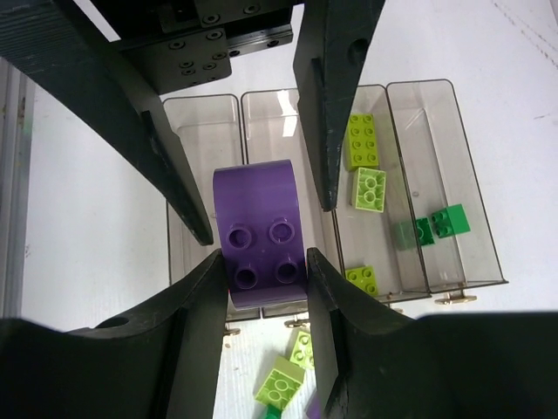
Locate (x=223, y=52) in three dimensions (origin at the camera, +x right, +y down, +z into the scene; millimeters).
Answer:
(-25, -68, 147)

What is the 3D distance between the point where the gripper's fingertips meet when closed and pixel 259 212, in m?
0.028

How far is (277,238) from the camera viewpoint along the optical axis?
129 millimetres

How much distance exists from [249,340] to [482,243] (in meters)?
0.260

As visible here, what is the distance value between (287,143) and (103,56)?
12.55 inches

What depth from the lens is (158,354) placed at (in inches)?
2.49

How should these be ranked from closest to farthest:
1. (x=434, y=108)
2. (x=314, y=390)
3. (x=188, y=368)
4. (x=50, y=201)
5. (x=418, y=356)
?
(x=418, y=356), (x=188, y=368), (x=314, y=390), (x=50, y=201), (x=434, y=108)

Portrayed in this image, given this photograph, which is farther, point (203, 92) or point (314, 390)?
point (203, 92)

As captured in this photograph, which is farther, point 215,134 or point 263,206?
point 215,134

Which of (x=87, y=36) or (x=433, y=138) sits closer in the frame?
(x=87, y=36)

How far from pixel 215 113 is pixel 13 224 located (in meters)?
0.248

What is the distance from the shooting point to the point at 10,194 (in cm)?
37.0

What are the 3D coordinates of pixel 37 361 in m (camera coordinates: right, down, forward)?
(-0.027, 0.016, 0.037)

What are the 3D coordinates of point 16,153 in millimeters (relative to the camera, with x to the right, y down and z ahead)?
(-296, -66, 381)

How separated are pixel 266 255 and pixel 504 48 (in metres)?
0.513

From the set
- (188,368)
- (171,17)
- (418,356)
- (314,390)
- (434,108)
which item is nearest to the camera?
(418,356)

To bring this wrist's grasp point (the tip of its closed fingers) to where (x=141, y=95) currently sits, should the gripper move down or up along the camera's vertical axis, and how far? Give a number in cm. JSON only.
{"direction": "up", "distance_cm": 6.0}

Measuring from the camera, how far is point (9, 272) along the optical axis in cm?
35.1

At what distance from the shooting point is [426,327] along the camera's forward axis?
0.034m

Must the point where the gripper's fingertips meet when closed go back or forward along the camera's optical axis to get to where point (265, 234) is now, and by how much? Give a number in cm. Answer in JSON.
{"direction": "back", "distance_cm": 2.0}

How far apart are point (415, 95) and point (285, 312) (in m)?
0.288

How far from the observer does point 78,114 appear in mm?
107

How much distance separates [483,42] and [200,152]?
40.8cm

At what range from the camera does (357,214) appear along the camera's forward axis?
394 mm

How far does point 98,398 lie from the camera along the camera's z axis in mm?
49

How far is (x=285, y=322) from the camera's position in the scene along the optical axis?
1.095ft

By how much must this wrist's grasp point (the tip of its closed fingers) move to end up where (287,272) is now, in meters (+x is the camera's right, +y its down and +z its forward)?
(0.008, 0.004, -0.015)
